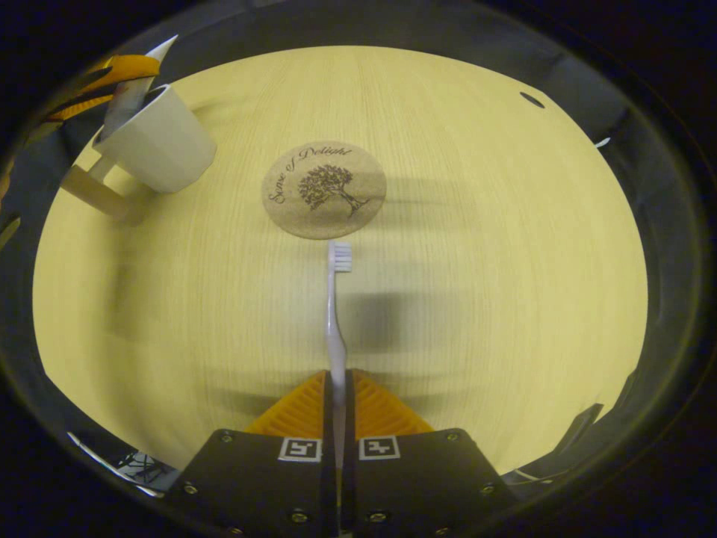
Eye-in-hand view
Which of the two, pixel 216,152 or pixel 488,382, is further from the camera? Pixel 216,152
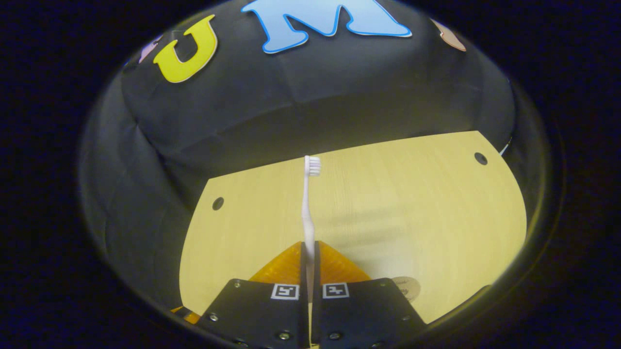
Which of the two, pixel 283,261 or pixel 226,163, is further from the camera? Pixel 226,163
